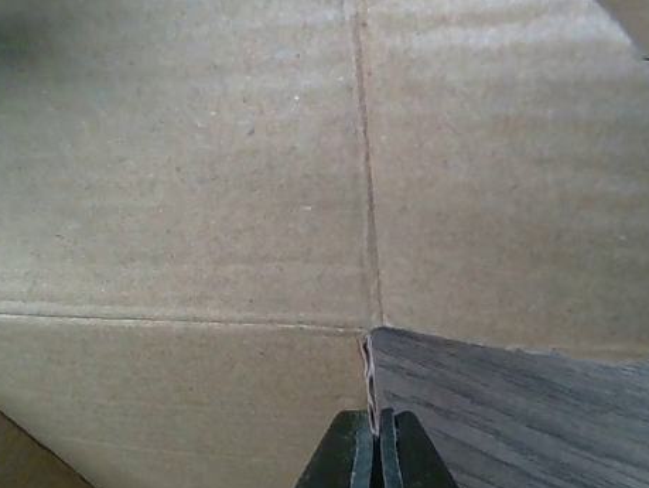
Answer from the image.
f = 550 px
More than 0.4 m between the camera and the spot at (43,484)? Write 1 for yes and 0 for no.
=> 0
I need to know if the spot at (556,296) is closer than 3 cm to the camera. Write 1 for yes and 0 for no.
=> 0
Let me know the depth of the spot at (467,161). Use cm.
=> The spot at (467,161) has a depth from the camera of 6.7 cm.
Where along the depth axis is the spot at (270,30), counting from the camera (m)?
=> The range from the camera to the spot at (270,30) is 0.067 m.
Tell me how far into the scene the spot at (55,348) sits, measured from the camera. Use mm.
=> The spot at (55,348) appears at a camera distance of 106 mm.
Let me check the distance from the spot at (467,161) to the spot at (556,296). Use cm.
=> distance from the spot at (467,161) to the spot at (556,296) is roughly 2.1 cm
